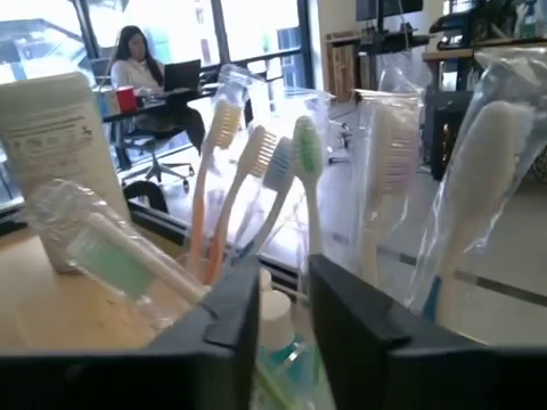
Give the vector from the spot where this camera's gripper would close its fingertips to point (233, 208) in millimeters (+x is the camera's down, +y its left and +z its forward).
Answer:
(-16, 28, 106)

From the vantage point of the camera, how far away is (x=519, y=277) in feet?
5.243

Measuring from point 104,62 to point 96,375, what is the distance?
11.740 ft

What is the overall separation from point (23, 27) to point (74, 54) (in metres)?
0.410

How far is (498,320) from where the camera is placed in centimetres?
139.0

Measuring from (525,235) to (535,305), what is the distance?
0.580 m

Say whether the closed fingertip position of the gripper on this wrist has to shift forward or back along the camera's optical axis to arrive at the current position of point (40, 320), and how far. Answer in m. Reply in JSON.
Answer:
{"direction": "forward", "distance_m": 0.229}

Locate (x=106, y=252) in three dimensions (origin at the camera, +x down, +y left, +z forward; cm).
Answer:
(1.7, 6.1, 13.2)

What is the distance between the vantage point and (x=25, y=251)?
483 mm

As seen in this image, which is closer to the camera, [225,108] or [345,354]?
[345,354]

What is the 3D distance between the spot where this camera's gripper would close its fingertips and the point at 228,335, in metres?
0.050

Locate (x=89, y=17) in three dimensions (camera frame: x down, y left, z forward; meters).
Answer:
(-1.665, 1.634, 3.156)

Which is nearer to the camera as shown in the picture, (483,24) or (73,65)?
(483,24)

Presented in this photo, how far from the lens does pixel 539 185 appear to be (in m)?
2.397

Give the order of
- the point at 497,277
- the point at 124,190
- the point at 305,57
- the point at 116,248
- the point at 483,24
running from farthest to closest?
1. the point at 305,57
2. the point at 483,24
3. the point at 497,277
4. the point at 124,190
5. the point at 116,248

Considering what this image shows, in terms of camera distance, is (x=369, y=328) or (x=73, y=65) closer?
(x=369, y=328)

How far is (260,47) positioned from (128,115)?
296.3 cm

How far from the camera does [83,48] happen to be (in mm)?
3180

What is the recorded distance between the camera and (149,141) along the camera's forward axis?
2.859 m

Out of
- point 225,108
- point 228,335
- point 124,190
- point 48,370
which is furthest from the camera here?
point 124,190

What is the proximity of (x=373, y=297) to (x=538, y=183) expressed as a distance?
287.1cm

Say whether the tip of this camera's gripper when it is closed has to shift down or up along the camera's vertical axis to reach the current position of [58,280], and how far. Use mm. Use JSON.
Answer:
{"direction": "down", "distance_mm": 68}

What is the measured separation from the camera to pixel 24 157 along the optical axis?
14.04 inches

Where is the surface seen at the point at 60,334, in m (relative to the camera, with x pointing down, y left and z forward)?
(0.116, 0.191, 0.319)

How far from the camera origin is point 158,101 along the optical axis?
94.03 inches

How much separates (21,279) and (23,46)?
3331 mm

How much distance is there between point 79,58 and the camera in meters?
3.171
